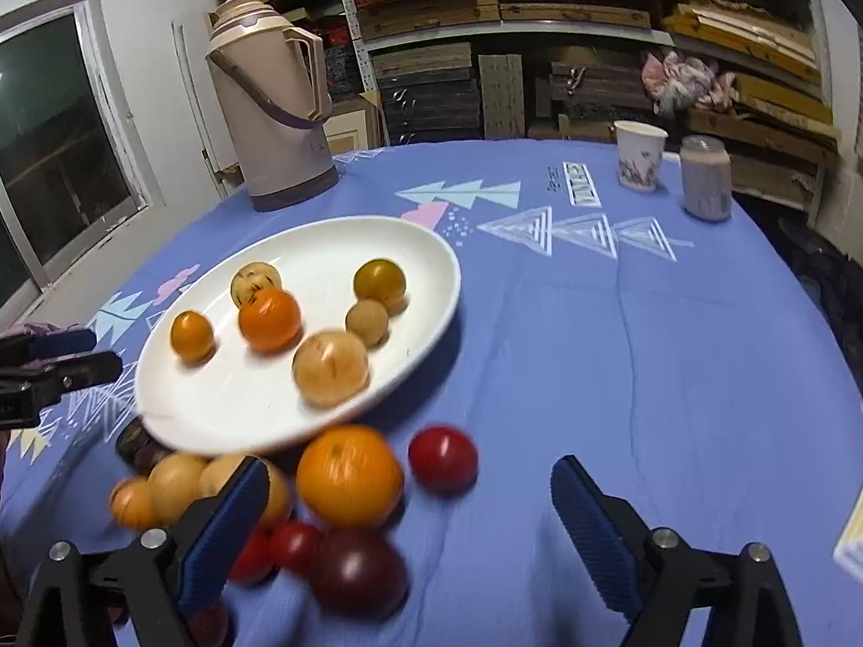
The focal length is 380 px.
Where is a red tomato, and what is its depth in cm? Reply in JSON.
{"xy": [441, 451], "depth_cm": 15.7}
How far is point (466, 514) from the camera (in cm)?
16.0
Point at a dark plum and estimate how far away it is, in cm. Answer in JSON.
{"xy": [358, 571], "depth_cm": 12.0}
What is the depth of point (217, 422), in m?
0.221
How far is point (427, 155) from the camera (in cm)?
57.8
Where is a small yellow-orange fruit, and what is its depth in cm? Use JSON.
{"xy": [192, 336], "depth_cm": 25.2}
